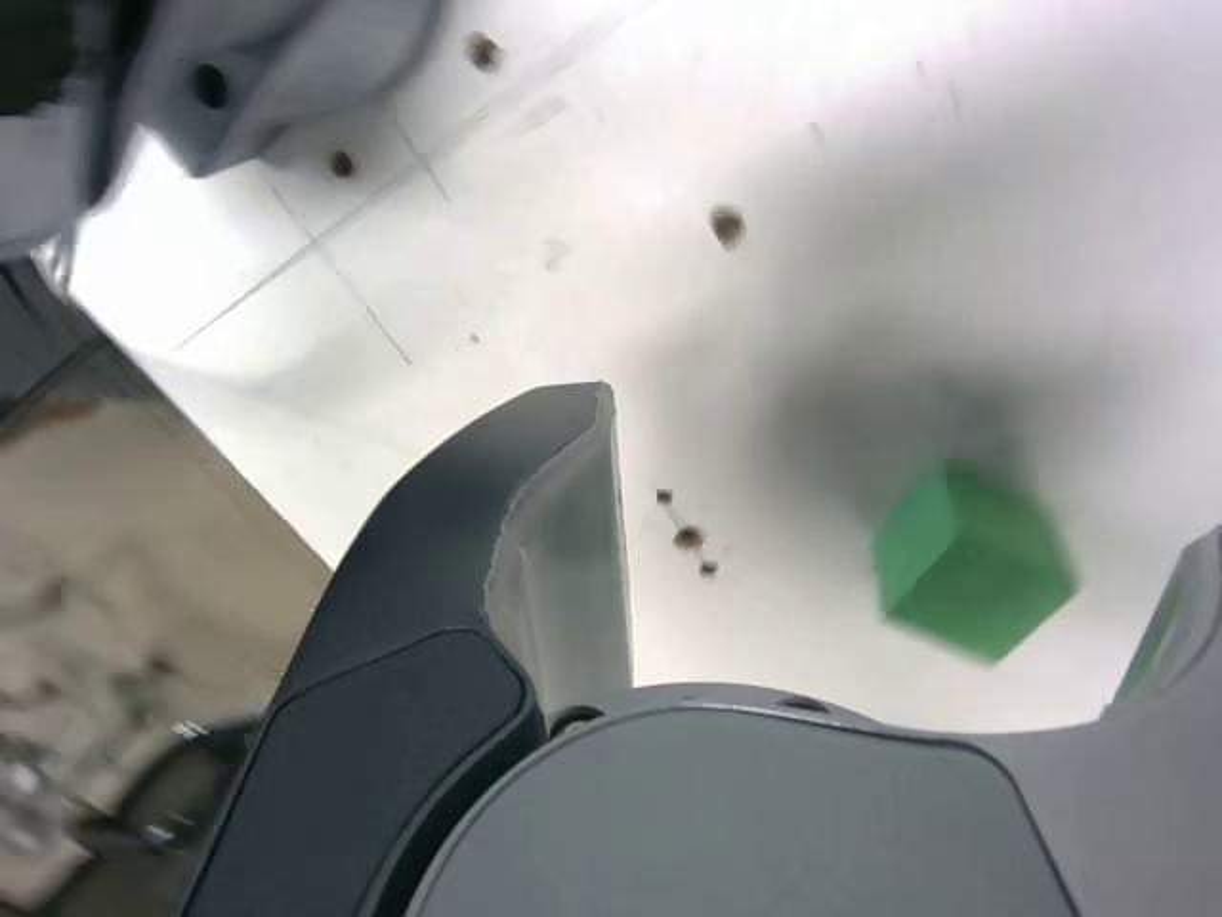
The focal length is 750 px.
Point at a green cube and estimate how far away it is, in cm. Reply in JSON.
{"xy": [972, 562], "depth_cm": 21.5}
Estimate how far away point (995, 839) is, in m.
0.050
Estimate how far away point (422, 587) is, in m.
0.081
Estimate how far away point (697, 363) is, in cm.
24.2
